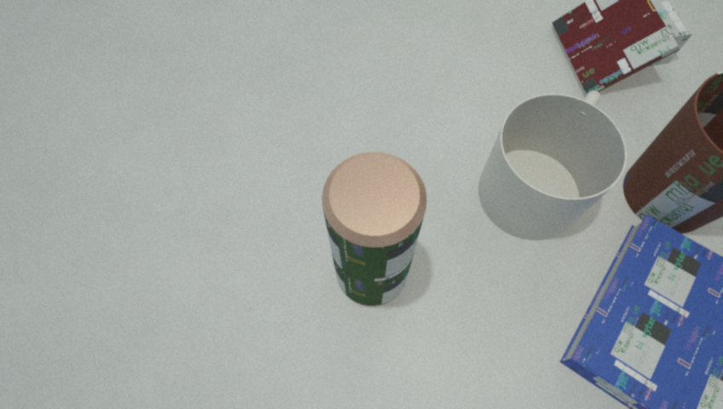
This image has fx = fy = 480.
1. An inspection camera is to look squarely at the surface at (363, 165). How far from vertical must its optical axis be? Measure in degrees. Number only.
0
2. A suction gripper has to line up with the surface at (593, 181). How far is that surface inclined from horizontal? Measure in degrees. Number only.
89
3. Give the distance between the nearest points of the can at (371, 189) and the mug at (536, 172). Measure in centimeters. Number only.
7.5
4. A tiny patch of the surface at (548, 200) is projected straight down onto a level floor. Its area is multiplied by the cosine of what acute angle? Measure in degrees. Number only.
90
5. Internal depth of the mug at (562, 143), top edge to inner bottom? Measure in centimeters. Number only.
7.2
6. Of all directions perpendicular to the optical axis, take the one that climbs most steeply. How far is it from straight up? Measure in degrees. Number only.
65
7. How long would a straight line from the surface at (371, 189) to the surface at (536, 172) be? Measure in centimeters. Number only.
20.6
